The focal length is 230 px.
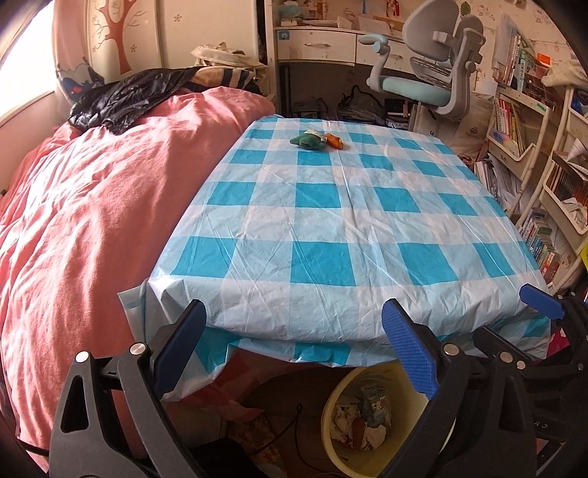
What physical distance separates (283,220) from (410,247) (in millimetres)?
141

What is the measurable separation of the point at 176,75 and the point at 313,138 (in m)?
0.605

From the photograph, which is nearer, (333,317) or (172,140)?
(333,317)

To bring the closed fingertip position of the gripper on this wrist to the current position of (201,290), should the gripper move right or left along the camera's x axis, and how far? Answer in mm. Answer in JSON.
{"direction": "left", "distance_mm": 78}

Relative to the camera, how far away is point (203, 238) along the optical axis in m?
0.227

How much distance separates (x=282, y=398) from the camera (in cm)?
41.4

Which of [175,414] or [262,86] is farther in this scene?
[262,86]

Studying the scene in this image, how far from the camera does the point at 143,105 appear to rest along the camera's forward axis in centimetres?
46.9

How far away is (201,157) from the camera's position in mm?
346

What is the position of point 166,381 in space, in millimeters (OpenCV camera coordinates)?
(-46, 51, 60)

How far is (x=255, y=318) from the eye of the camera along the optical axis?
0.568 feet

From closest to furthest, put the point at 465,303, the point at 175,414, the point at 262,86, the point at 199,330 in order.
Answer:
the point at 199,330
the point at 465,303
the point at 175,414
the point at 262,86

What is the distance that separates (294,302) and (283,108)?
4.493 ft

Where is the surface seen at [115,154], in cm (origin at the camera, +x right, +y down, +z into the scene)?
(-33.4, -16.0, 30.9)

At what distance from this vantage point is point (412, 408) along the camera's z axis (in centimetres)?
31.4

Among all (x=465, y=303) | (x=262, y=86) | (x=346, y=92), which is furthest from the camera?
(x=346, y=92)

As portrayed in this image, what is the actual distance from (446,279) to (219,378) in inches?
12.18

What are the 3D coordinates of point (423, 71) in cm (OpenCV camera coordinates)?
(48.5, -62.2, 56.1)

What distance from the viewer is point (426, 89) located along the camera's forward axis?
580 millimetres

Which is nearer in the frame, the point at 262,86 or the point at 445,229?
the point at 445,229

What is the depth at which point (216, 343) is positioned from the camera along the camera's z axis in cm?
19.7

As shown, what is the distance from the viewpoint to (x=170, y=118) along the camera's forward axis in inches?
18.39

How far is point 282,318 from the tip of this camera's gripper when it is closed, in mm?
49

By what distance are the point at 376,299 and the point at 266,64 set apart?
1.218m

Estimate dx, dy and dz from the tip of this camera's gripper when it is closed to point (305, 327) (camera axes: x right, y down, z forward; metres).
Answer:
(0.010, 0.034, 0.038)

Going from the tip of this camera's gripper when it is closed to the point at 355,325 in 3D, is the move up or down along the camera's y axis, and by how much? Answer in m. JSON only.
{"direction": "down", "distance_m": 0.033}

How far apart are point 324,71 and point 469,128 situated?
1.123m
